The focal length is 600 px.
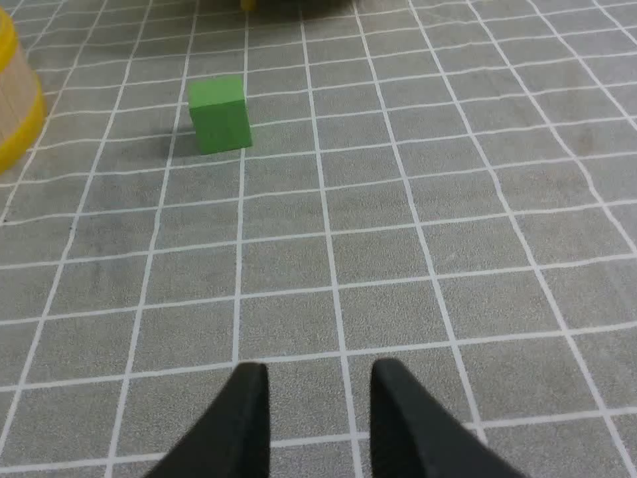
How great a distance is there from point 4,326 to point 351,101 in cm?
27.0

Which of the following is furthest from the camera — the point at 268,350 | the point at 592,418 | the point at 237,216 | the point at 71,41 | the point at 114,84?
the point at 71,41

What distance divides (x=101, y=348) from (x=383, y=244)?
6.04 inches

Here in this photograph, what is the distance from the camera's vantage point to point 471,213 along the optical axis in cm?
34.0

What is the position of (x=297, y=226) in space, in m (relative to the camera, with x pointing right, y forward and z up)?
(-0.012, 0.342, 0.007)

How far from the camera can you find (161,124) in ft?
1.424

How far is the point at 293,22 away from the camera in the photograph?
0.545 m

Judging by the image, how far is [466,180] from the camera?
362 millimetres

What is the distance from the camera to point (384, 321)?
0.288m

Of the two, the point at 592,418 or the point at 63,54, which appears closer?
the point at 592,418

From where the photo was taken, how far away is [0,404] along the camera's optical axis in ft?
0.877

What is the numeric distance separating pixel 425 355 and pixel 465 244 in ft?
0.251

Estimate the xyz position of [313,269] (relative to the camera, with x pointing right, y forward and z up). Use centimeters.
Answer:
(-0.3, 31.6, -1.6)

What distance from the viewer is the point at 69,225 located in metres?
0.356

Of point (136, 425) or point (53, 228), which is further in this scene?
point (53, 228)

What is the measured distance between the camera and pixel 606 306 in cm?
28.6

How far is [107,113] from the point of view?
17.77 inches

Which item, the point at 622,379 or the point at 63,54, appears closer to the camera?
the point at 622,379

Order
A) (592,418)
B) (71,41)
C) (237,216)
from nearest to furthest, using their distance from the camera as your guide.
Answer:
(592,418) < (237,216) < (71,41)

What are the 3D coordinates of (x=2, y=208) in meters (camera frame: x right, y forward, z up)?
(-0.199, 0.373, 0.019)

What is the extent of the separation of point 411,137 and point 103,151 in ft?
0.689

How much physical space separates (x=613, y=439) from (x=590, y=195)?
0.500 feet

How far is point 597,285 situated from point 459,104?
0.582 feet
